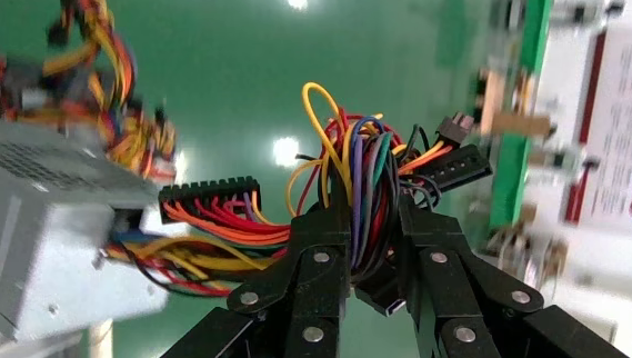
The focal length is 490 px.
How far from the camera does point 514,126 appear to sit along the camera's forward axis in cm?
462.5

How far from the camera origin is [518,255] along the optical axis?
5.319 metres

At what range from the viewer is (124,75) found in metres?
0.488

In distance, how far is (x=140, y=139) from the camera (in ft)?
1.509
